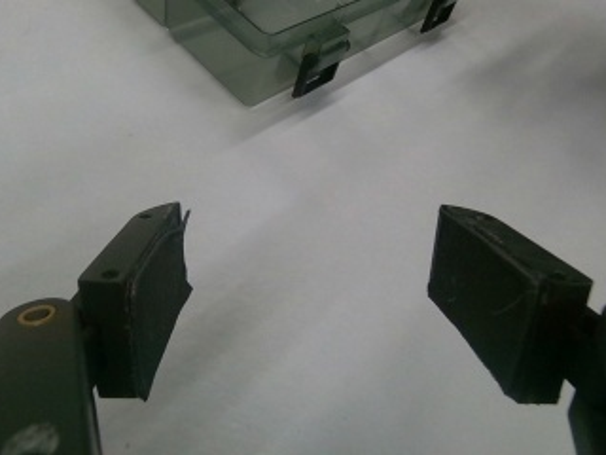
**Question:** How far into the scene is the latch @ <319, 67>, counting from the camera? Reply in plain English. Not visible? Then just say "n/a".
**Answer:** About 18.9 centimetres.

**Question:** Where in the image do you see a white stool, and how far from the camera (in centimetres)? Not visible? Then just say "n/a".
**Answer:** n/a

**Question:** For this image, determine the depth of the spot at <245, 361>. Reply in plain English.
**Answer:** Roughly 13.8 centimetres.

